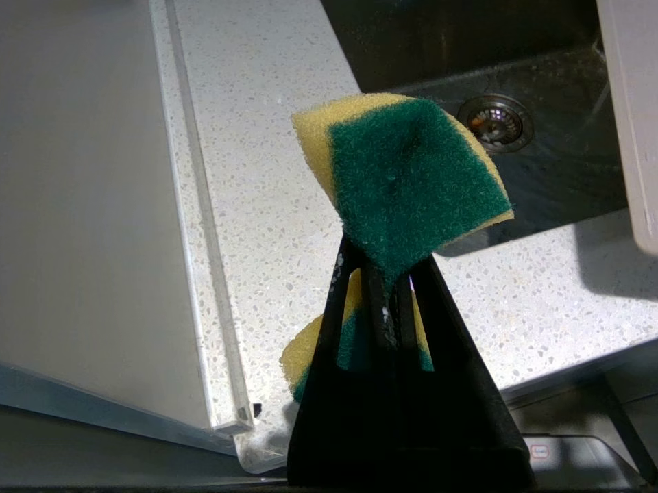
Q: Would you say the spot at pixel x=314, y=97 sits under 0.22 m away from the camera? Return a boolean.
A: false
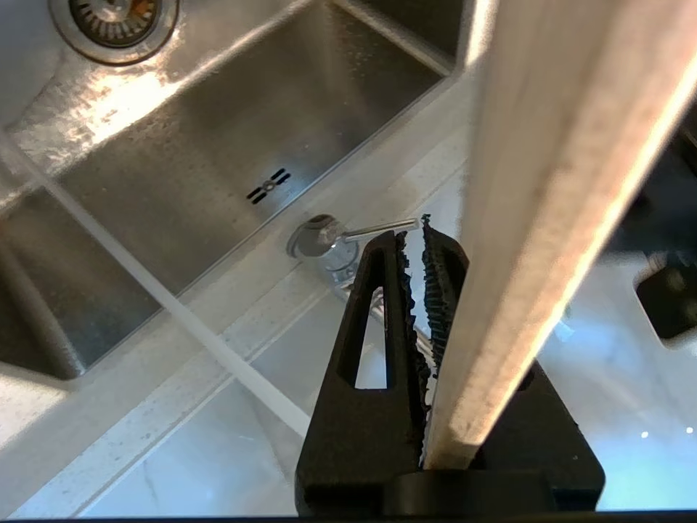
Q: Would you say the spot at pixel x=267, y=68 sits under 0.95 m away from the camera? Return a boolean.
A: true
